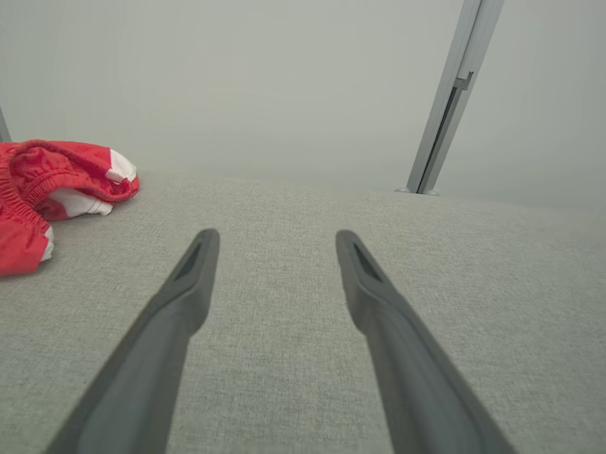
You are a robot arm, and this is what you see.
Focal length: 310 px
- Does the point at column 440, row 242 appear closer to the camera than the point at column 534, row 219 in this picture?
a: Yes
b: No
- a
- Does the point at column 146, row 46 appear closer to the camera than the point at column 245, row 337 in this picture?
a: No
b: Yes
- a
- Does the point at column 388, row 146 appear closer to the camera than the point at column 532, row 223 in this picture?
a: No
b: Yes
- a
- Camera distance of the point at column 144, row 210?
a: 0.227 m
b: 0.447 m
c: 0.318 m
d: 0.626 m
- c
